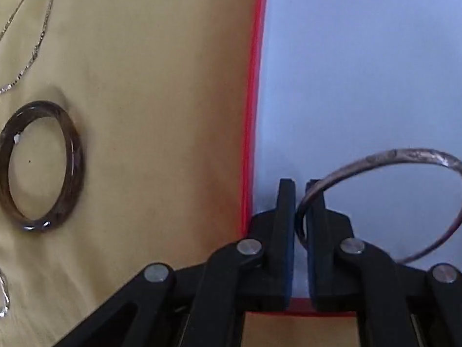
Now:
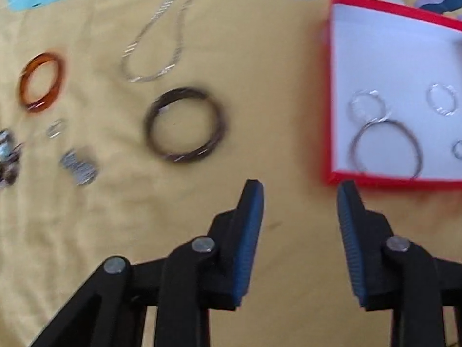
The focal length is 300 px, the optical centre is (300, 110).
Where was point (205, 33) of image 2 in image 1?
[77, 1]
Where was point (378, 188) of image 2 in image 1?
hidden
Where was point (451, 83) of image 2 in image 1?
out of view
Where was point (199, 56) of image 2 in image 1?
[61, 42]
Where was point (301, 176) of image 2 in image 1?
hidden
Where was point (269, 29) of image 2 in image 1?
out of view
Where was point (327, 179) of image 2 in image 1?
hidden
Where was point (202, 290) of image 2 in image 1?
on the gripper
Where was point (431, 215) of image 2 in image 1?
hidden
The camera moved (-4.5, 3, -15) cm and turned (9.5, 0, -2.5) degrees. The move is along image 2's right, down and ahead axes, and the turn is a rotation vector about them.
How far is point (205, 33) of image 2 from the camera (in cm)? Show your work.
Match in image 1: (77, 1)
Lens distortion: too large to triangulate
Depth by eye ~ 31.4 cm
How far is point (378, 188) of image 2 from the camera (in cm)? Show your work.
Match in image 1: hidden, so can't triangulate
Depth by eye ~ 24.3 cm
